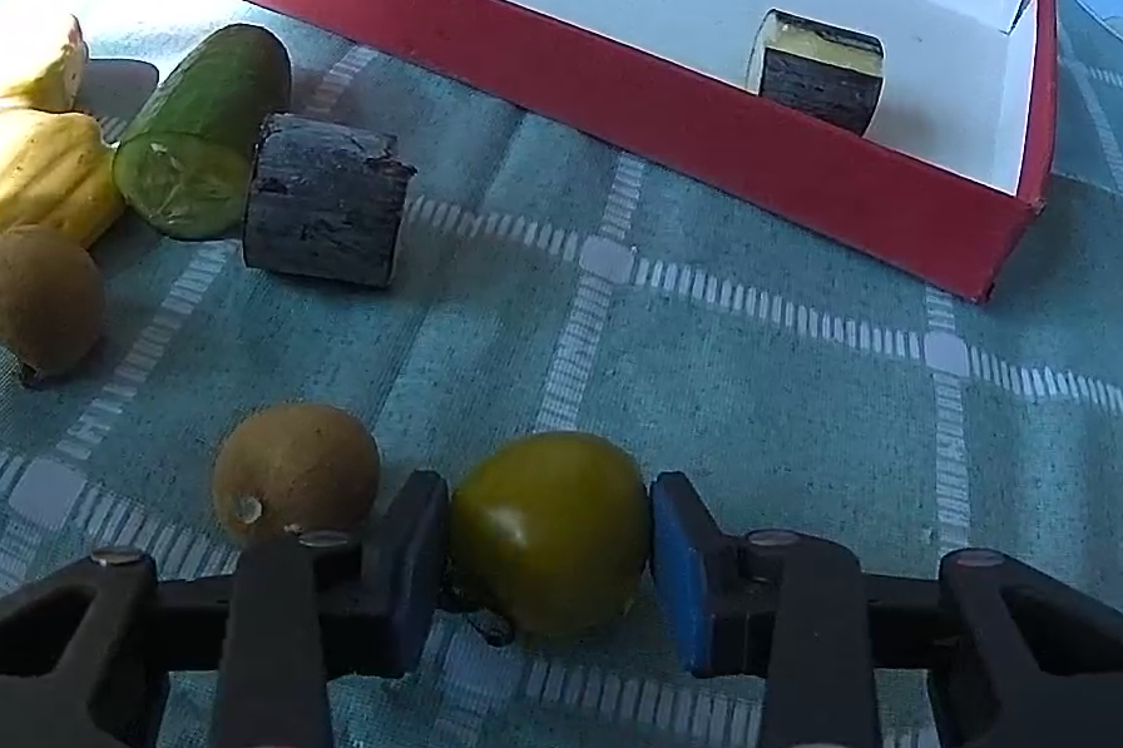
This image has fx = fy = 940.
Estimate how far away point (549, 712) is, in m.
0.149
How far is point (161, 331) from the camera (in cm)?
19.5
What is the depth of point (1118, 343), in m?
0.239
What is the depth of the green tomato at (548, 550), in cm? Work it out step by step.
True span ≈ 3.1 cm
Edge pixels: (544, 639), (554, 432)
Span in the image = sqrt((554 - 544)^2 + (639 - 432)^2) = 207 px
Distance from the camera = focal length * true span / span in the image = 940 * 3.1 / 207 = 14.1 cm
